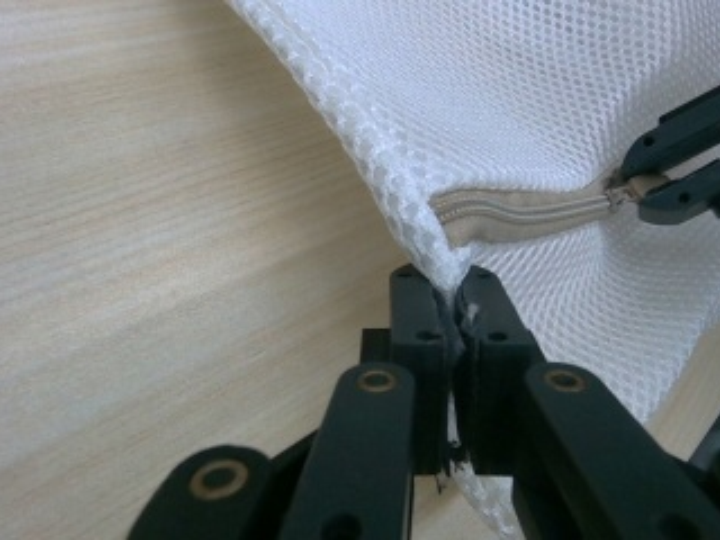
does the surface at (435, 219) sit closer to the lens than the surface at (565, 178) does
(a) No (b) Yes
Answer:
(b)
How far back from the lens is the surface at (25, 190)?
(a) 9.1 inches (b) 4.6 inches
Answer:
(b)
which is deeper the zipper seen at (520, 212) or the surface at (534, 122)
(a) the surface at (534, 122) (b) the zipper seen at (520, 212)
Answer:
(a)
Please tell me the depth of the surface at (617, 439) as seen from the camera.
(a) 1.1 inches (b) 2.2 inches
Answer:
(b)
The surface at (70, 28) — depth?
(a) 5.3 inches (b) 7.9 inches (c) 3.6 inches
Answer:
(a)
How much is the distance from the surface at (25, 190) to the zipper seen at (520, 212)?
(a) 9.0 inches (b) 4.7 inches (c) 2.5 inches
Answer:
(b)
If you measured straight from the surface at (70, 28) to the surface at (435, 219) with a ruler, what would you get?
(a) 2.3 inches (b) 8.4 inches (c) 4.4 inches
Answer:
(c)
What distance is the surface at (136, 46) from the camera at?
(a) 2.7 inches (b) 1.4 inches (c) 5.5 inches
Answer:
(c)
